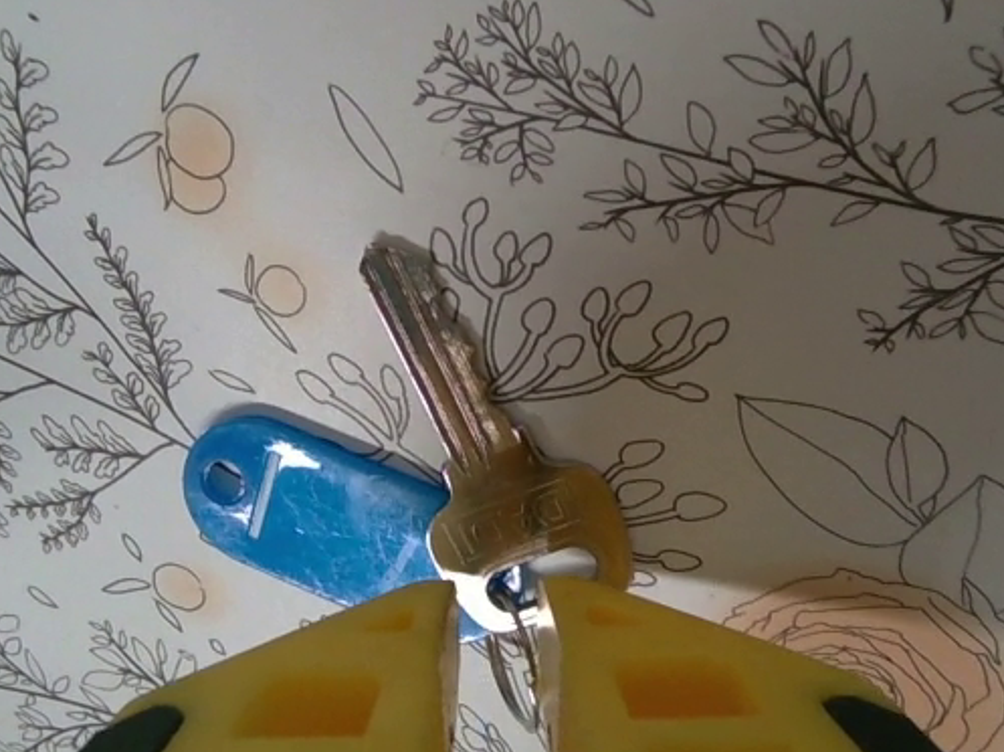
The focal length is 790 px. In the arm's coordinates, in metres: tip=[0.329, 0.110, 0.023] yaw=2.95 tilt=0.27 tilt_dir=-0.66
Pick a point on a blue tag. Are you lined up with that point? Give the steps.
Blue tag: at (291, 518)
Going straight down, the gripper lands at: (511, 575)
Error right in the picture ~ -0.032 m
Error up in the picture ~ 0.002 m
Picture right, in the arm's axes = (cos(yaw), sin(yaw)) = (cos(2.95), sin(2.95)) = (-0.982, 0.190)
Picture up, in the arm's axes = (-sin(yaw), cos(yaw)) = (-0.190, -0.982)
Move = error right * picture right + error up * picture up = -0.032 * (-0.982, 0.190) + 0.002 * (-0.190, -0.982) = (0.031, -0.008) m
Target = tip + move = (0.329, 0.110) + (0.031, -0.008) = (0.360, 0.102) m
Distance to move = sqrt(0.031**2 + (-0.008)**2) = 0.032 m
Lined up (within 0.02 m)? 0.032 >= 0.02, so no
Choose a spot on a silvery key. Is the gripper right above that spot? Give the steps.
Silvery key: at (447, 405)
Going straight down, the gripper lands at: (511, 575)
Error right in the picture ~ -0.008 m
Error up in the picture ~ 0.021 m
Picture right, in the arm's axes = (cos(yaw), sin(yaw)) = (cos(2.95), sin(2.95)) = (-0.982, 0.190)
Picture up, in the arm's axes = (-sin(yaw), cos(yaw)) = (-0.190, -0.982)
Move = error right * picture right + error up * picture up = -0.008 * (-0.982, 0.190) + 0.021 * (-0.190, -0.982) = (0.004, -0.022) m
Target = tip + move = (0.329, 0.110) + (0.004, -0.022) = (0.333, 0.088) m
Distance to move = sqrt(0.004**2 + (-0.022)**2) = 0.022 m
Lined up (within 0.02 m)? 0.022 >= 0.02, so no
